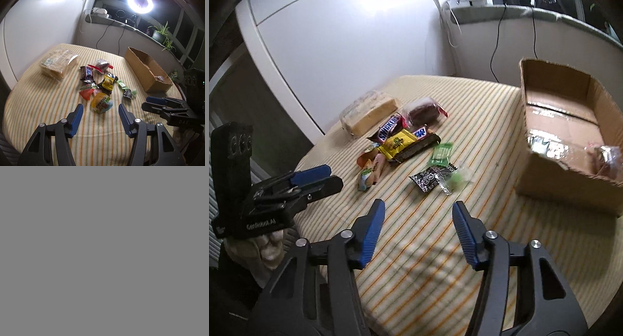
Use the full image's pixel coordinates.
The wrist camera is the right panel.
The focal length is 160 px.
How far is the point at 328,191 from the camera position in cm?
14.0

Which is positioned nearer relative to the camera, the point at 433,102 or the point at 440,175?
the point at 440,175

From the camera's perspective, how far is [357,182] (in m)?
0.211

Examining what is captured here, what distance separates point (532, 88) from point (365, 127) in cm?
33.6

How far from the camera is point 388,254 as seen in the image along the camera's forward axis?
0.137 metres

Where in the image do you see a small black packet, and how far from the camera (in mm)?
[432,178], 170 mm

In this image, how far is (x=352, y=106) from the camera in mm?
302

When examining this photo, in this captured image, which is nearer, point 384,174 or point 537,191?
point 537,191

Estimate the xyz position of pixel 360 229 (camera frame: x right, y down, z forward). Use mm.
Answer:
(-32, 37, 80)

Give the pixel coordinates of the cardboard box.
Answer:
(566, 129)

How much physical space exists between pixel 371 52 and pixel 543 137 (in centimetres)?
46.5

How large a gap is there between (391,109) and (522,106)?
0.796ft

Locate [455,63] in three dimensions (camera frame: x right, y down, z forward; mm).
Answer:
(172, -446, 601)

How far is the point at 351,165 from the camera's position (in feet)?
0.788

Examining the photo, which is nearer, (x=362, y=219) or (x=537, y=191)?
(x=362, y=219)

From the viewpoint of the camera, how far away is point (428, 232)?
14.2 cm

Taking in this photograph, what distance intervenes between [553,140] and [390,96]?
28.8 centimetres

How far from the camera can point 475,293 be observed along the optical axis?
0.302 feet

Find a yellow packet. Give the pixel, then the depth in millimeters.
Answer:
[398,143], 197 millimeters

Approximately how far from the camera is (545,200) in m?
0.116
